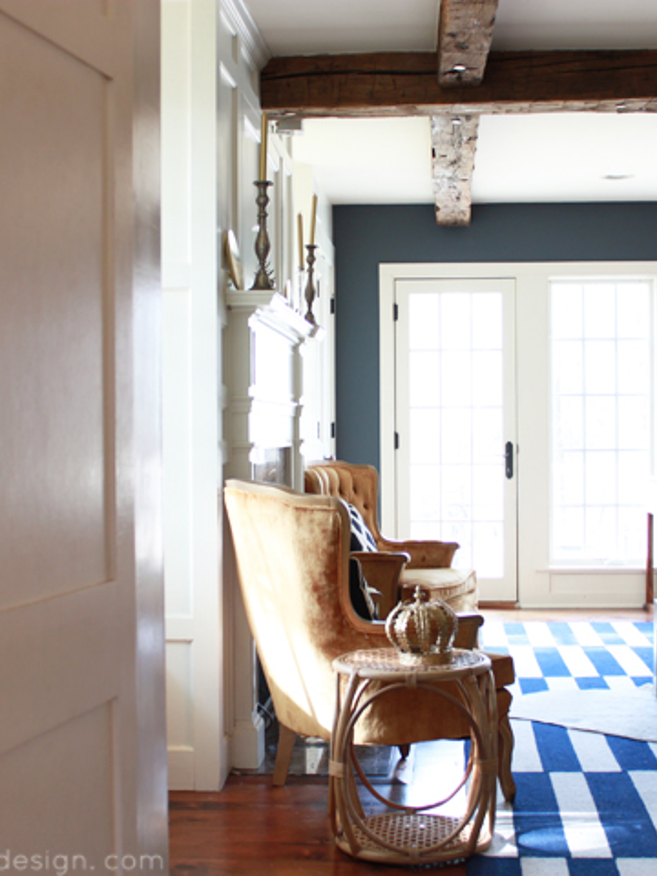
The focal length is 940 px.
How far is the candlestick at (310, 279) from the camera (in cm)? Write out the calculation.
Opposite edges: (310, 242), (310, 324)
True size ≈ 33.5 cm
Apparent size = 324 − 242 = 82 px
Distance from the camera = focal length × true size ÷ apparent size = 940 × 33.5 ÷ 82 = 384.0 cm
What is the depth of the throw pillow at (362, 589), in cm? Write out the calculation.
Opposite edges: (357, 559), (366, 618)
True size ≈ 17.9 cm
Apparent size = √((366 − 357)² + (618 − 559)²) = 60 px
Distance from the camera = focal length × true size ÷ apparent size = 940 × 17.9 ÷ 60 = 280.4 cm
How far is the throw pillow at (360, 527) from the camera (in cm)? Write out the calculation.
Opposite edges: (351, 503), (361, 551)
True size ≈ 19.5 cm
Apparent size = √((361 − 351)² + (551 − 503)²) = 49 px
Distance from the camera = focal length × true size ÷ apparent size = 940 × 19.5 ÷ 49 = 374.1 cm
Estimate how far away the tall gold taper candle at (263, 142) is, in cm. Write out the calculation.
Opposite edges: (264, 111), (262, 181)
True size ≈ 24.3 cm
Apparent size = √((264 − 262)² + (181 − 111)²) = 70 px
Distance from the camera = focal length × true size ÷ apparent size = 940 × 24.3 ÷ 70 = 326.3 cm
